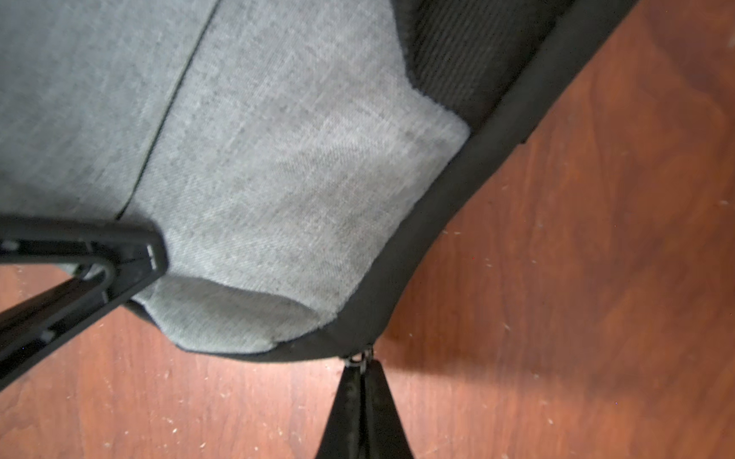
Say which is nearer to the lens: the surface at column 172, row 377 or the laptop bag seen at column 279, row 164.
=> The laptop bag seen at column 279, row 164.
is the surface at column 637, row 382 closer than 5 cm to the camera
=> Nope.
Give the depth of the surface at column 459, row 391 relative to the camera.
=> 11.1 cm.
